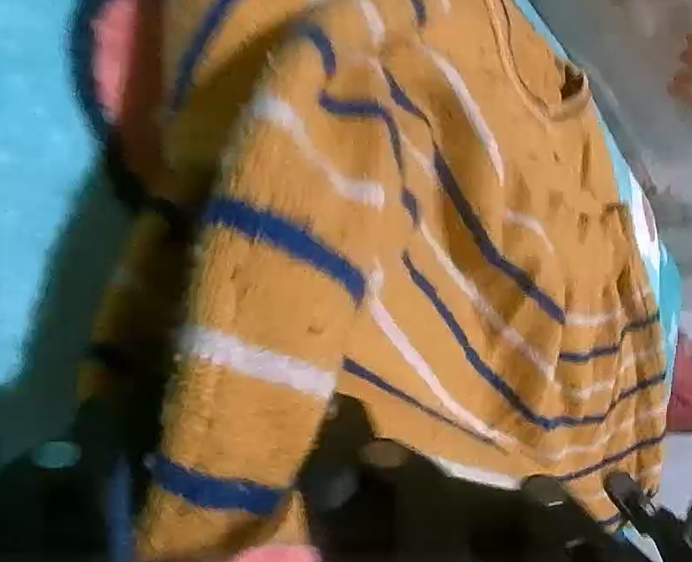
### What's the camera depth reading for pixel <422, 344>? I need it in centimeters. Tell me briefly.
Estimated at 18 cm.

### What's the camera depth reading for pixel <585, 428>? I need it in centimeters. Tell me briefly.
Estimated at 28 cm.

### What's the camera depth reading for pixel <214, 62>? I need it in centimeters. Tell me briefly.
Estimated at 12 cm.

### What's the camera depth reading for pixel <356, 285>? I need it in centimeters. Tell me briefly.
Estimated at 10 cm.

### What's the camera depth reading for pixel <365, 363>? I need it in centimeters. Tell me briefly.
Estimated at 16 cm.

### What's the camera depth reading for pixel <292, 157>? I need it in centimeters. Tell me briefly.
Estimated at 9 cm.

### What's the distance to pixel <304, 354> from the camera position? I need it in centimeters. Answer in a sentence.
I'd estimate 9 cm.

